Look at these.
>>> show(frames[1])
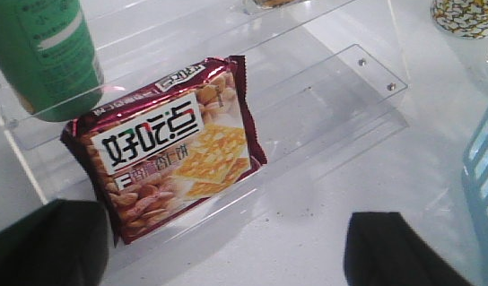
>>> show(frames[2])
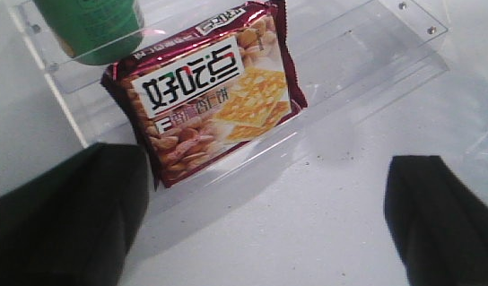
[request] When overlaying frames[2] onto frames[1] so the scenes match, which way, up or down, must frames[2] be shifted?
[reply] down
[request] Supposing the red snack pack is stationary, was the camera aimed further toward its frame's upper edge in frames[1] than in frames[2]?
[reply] yes
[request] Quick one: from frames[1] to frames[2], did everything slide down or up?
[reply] up
